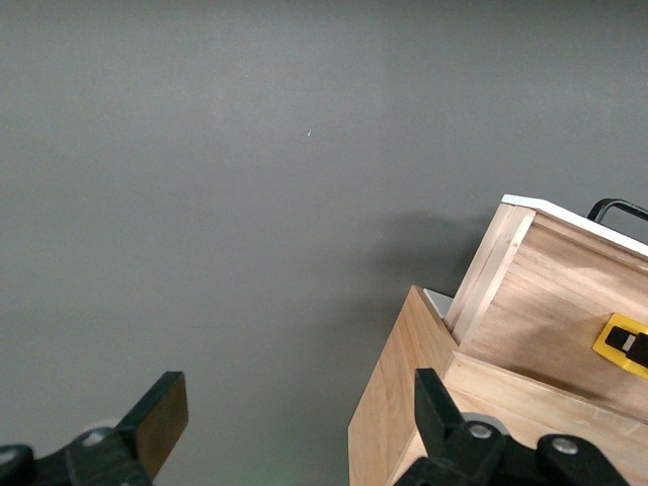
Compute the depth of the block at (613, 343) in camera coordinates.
roughly 40.1 cm
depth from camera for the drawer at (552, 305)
roughly 41.1 cm
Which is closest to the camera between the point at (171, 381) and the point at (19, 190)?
the point at (171, 381)
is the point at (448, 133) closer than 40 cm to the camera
no
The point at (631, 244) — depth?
roughly 34.0 cm
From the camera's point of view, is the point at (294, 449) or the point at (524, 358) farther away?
the point at (294, 449)
